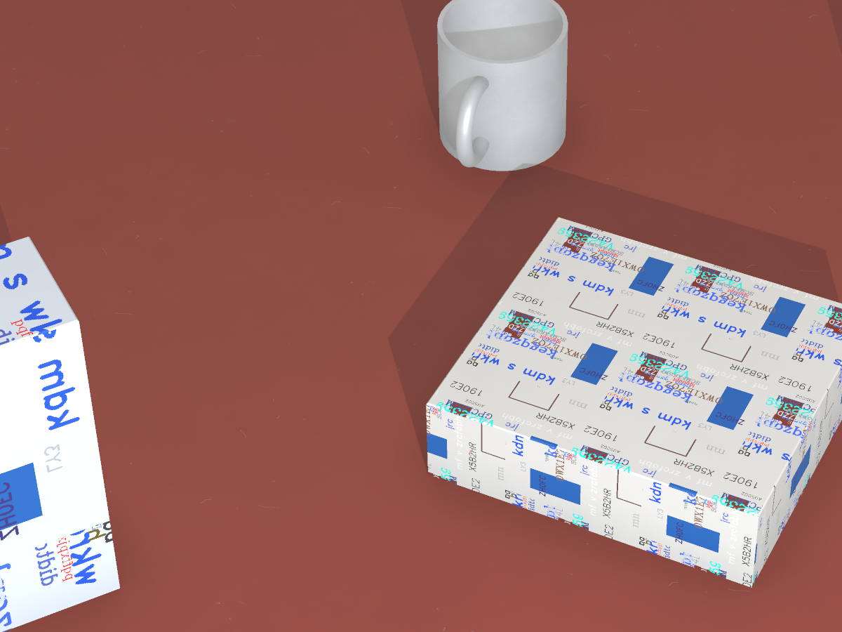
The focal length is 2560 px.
[request] Estimate the distance that separates the box at column 645, row 399 and the mug at column 502, row 94. Report lengths in feet. Use a full sentence.
[reply] From the box at column 645, row 399 to the mug at column 502, row 94 it is 0.9 feet.
[request] What's the camera's distance to the surface at column 200, row 250, in feet? Use a full sentence.
[reply] From where the picture was taken, the surface at column 200, row 250 is about 5.1 feet away.
[request] Camera distance of the box at column 645, row 399, in feet? Use a full sentence.
[reply] The distance from the camera to the box at column 645, row 399 is 4.5 feet.
[request] Estimate the distance from the camera to the mug at column 502, row 94. Report lengths in feet. Use a full sentence.
[reply] From where the picture was taken, the mug at column 502, row 94 is about 5.1 feet away.
[request] Tell me which of the surface at column 382, row 477 and the surface at column 265, row 72 sits nearer to the lens. Use a full sentence.
[reply] Between the surface at column 382, row 477 and the surface at column 265, row 72, the lens is nearest to the surface at column 382, row 477.
[request] Any idea how far the surface at column 382, row 477 is from the surface at column 265, row 72, in feet? Use a full sentence.
[reply] The distance of the surface at column 382, row 477 from the surface at column 265, row 72 is about 1.2 feet.
